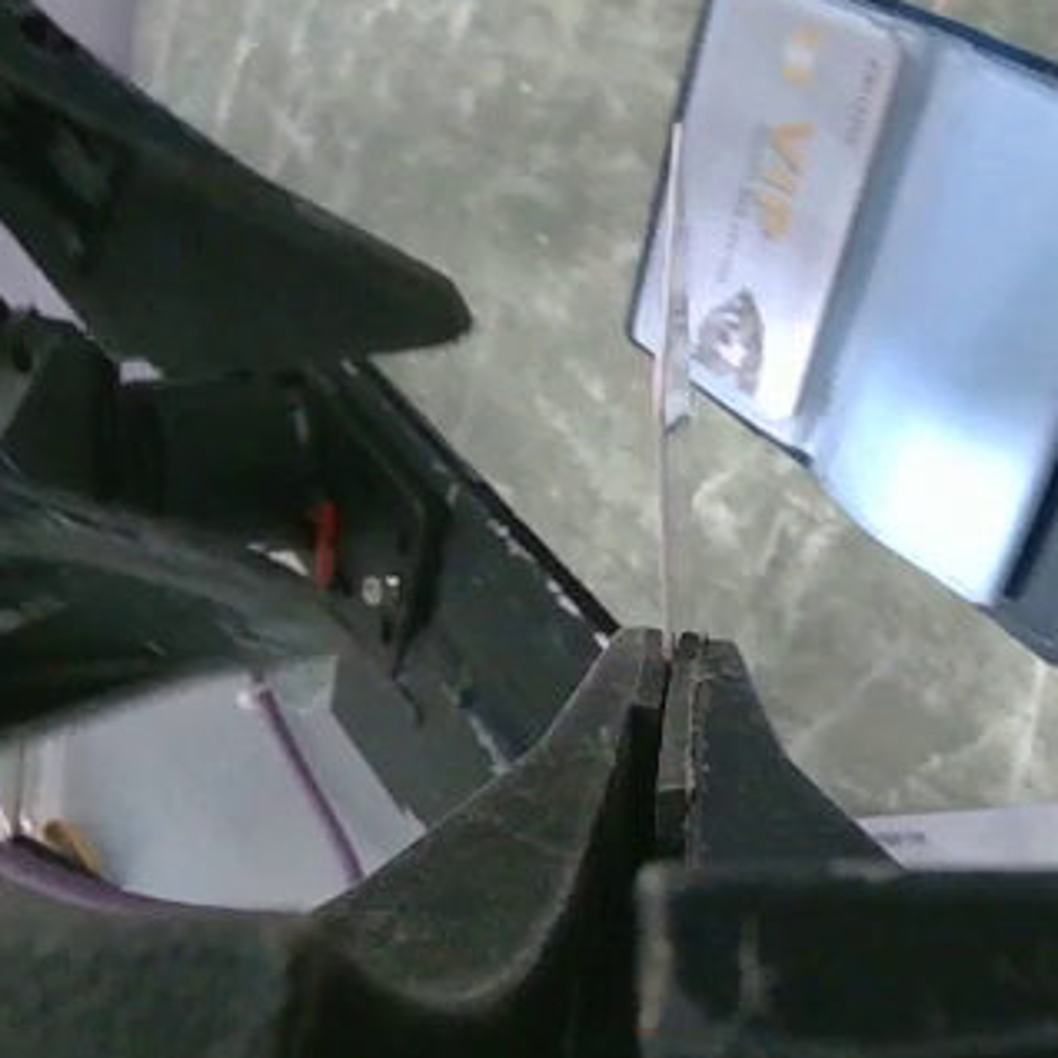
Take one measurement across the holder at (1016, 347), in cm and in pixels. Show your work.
Real size ~ 9.9 cm
Opposite edges: (855, 520), (1035, 58)
Apparent size = sqrt((1035 - 855)**2 + (520 - 58)**2) = 496 px
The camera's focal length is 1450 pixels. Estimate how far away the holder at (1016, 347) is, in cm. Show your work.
Depth = focal length * real size / apparent size = 1450 * 9.9 / 496 = 28.9 cm
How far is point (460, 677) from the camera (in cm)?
46.5
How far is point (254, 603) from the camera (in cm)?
20.3
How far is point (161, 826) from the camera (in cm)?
72.0
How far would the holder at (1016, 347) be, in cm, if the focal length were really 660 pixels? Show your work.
Depth = focal length * real size / apparent size = 660 * 9.9 / 496 = 13.2 cm
